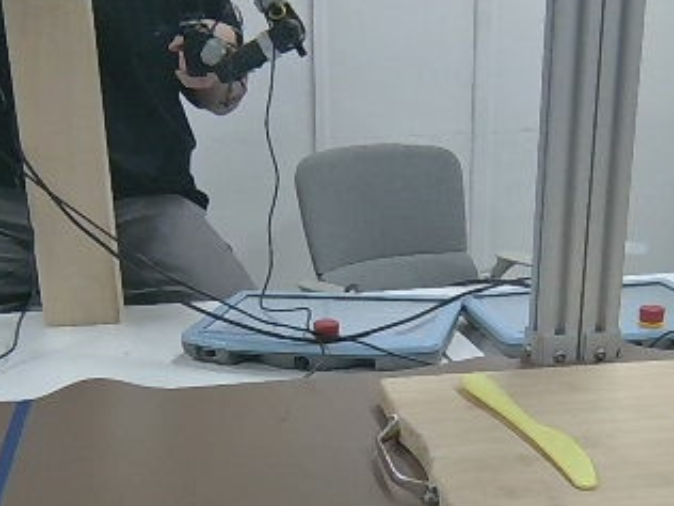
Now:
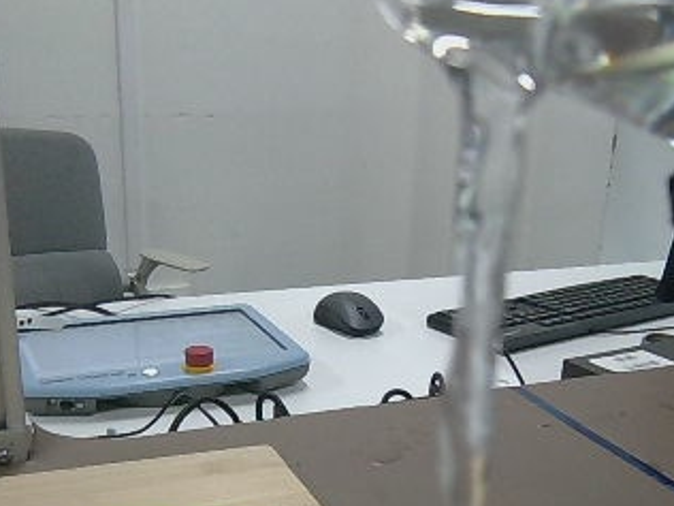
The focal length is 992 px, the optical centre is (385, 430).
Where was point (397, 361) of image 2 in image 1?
out of view
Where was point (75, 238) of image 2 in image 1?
[440, 241]
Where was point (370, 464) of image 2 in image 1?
out of view
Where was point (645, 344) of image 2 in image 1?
out of view
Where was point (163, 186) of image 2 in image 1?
[504, 197]
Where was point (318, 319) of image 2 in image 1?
out of view
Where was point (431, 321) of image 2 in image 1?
out of view
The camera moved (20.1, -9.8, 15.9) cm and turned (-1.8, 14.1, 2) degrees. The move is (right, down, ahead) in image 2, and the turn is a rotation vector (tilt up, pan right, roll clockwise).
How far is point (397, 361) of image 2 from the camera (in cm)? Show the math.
Same point in image 1: out of view, so can't triangulate
Depth by eye ≈ 115.0 cm
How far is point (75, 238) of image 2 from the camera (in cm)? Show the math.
Same point in image 1: (440, 241)
Lens distortion: small
Without the rotation = (440, 241) rotated by (1.8, -14.1, -2) degrees = (186, 207)
Parallax in x = 186 − 75 = 111 px
Pixels from centre = 186 − 385 = -199 px
Depth = (focal length × move right − pixels from centre × move ahead) / parallax = (992 × 20.1 − (-199) × 15.9) / 111 = (19939.2 − (-3164.1)) / 111 = 23103.3 / 111 = 208.1 cm
